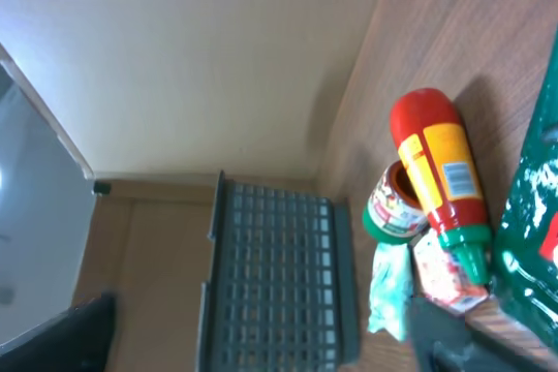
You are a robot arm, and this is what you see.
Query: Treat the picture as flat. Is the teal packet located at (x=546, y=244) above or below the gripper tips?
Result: above
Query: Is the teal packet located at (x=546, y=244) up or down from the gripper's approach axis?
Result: down
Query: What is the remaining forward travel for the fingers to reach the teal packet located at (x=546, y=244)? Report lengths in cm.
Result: 10.2
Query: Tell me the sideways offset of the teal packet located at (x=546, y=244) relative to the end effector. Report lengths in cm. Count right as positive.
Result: 17.5
